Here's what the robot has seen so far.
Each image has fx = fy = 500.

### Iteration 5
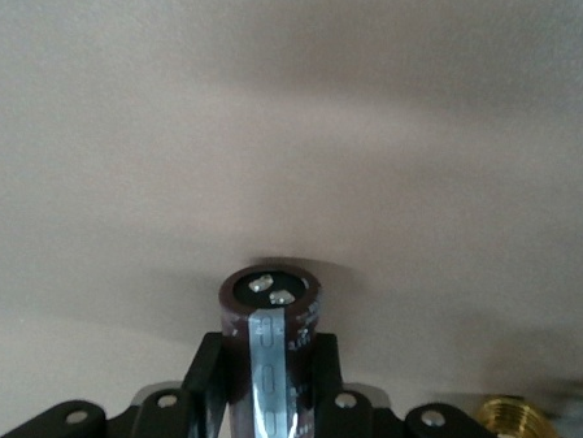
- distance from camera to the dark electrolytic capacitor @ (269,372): 145 mm.

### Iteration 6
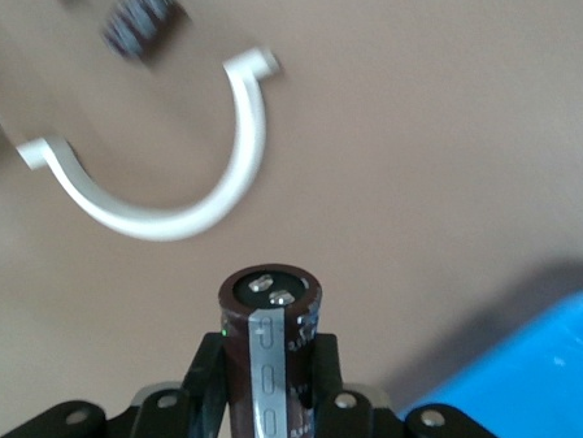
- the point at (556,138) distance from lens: 303 mm.

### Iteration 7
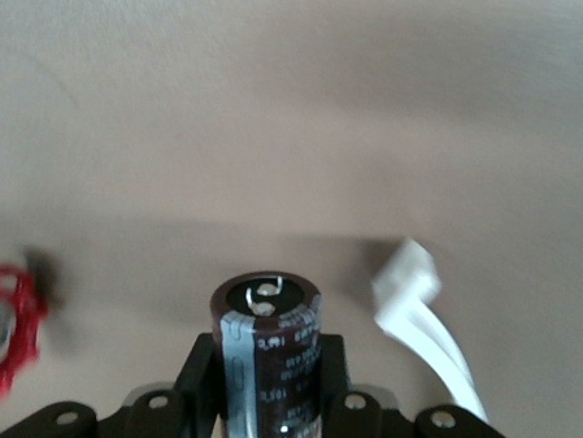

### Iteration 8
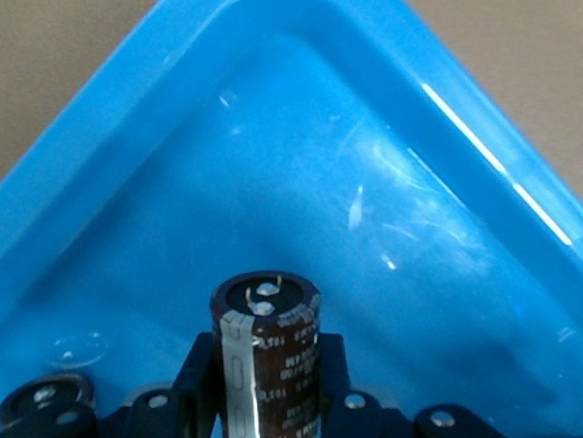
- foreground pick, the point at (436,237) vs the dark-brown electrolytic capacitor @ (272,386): The dark-brown electrolytic capacitor @ (272,386).
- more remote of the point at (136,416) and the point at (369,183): The point at (369,183).
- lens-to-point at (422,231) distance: 178 mm.
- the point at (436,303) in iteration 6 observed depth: 359 mm.
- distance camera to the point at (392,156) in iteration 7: 177 mm.
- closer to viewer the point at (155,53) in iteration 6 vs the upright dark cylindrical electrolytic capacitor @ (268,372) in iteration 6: The upright dark cylindrical electrolytic capacitor @ (268,372) in iteration 6.
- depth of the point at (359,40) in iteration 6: 309 mm.
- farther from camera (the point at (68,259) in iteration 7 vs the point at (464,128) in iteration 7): The point at (68,259) in iteration 7.
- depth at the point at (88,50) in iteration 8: 156 mm.
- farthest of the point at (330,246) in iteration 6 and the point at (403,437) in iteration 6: The point at (330,246) in iteration 6.
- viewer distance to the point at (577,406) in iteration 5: 175 mm.
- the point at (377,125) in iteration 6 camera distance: 325 mm.
